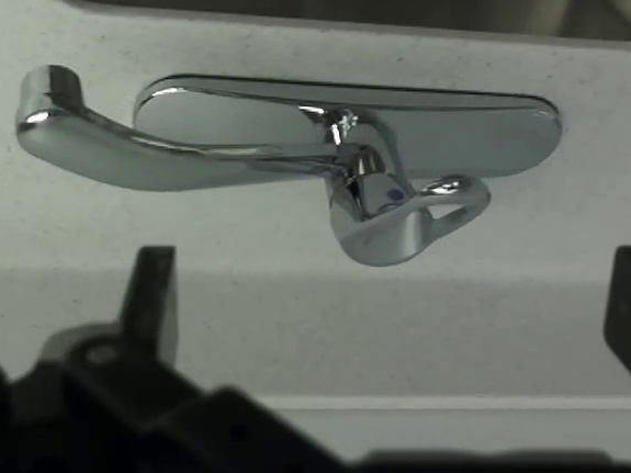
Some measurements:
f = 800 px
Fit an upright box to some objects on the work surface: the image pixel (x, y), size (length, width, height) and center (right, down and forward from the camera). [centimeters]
- chrome faucet: [402, 169], [31.4, 12.8, 14.8], [0.9, -3.4, 40.4] cm

